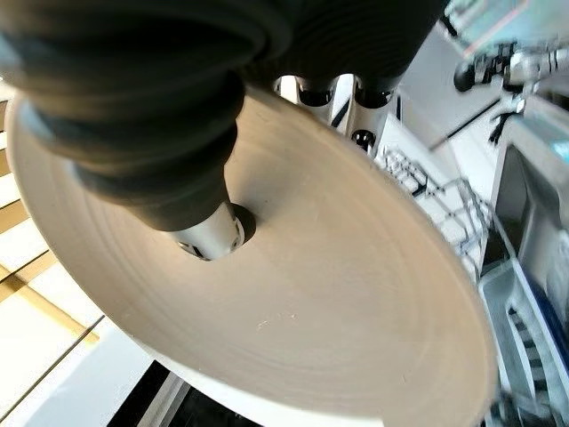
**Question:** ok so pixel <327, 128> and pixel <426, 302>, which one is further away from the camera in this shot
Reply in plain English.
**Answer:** Pixel <426, 302> is further away.

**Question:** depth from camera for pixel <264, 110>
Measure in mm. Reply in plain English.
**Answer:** Approximately 70 mm.

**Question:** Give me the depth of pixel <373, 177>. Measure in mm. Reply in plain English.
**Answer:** 66 mm.

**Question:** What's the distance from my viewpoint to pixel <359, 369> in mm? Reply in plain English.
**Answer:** Its depth is about 143 mm.

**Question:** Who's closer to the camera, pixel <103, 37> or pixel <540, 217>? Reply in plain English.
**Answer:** Going with pixel <103, 37>.

